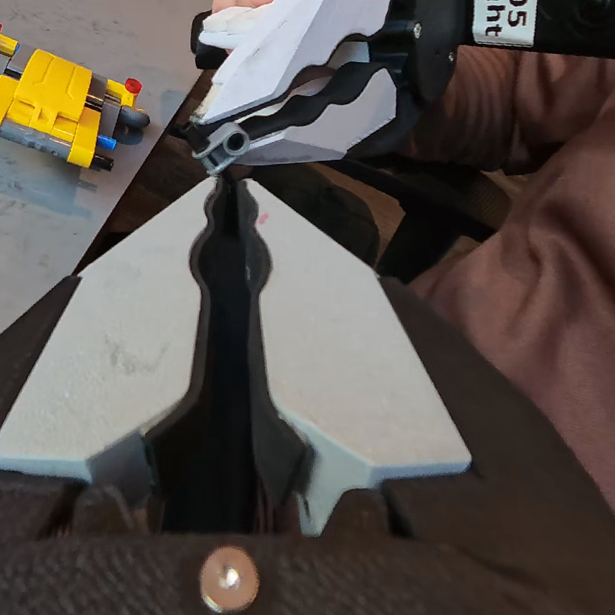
Q1. dist the point at 133,455 to the small grey connector at 223,145?
[A] 4 cm
[B] 21 cm
[C] 9 cm
A1. [C] 9 cm

Q2. Can you tell how far the point at 291,486 is from the camera?
[A] 56 cm
[B] 15 cm
[C] 29 cm
[D] 8 cm
A2. [D] 8 cm

Q3. The point at 291,486 is how far from the point at 505,593?
[A] 5 cm
[B] 3 cm
A3. [B] 3 cm

Q4. Please report the distance between the lens and the small grey connector at 223,145.
[A] 25 cm
[B] 14 cm
[C] 82 cm
[D] 45 cm
A4. [B] 14 cm

Q5. Can you tell how far the point at 40,392 is from the camera?
[A] 2 cm
[B] 3 cm
[C] 7 cm
[D] 4 cm
A5. [C] 7 cm

Q6. camera to the point at 174,239 distance pls
[A] 10 cm
[B] 21 cm
A6. [A] 10 cm

Q7. Can you estimate how far the point at 331,0 is from the point at 367,516?
[A] 30 cm
[B] 15 cm
A7. [B] 15 cm

Q8. How far off is the point at 133,455 from whoever took this picture?
[A] 7 cm
[B] 4 cm
A8. [A] 7 cm

